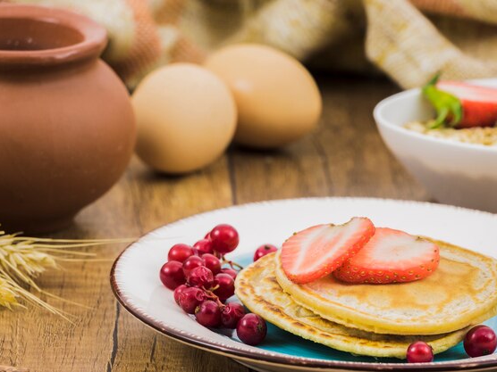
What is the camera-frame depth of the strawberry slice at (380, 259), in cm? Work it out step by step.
Edges: (335, 270), (434, 270)
Real size parallel to the image plane ~ 3.5 cm
Size in pixels = 434 - 335 = 99 px
Focal length ~ 1940 px
Depth = focal length * real size / size in pixels = 1940 * 3.5 / 99 = 68.6 cm
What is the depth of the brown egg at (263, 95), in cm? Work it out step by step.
Edges: (207, 58), (315, 126)
Real size parallel to the image plane ~ 6.2 cm
Size in pixels = sqrt((315 - 207)**2 + (126 - 58)**2) = 128 px
Depth = focal length * real size / size in pixels = 1940 * 6.2 / 128 = 94.0 cm
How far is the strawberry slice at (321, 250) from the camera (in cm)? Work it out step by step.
Edges: (279, 266), (374, 230)
Real size parallel to the image plane ~ 3.6 cm
Size in pixels = sqrt((374 - 279)**2 + (266 - 230)**2) = 102 px
Depth = focal length * real size / size in pixels = 1940 * 3.6 / 102 = 68.5 cm
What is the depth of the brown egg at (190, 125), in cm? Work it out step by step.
Edges: (182, 63), (182, 173)
Real size parallel to the image plane ~ 5.1 cm
Size in pixels = 173 - 63 = 110 px
Depth = focal length * real size / size in pixels = 1940 * 5.1 / 110 = 89.9 cm
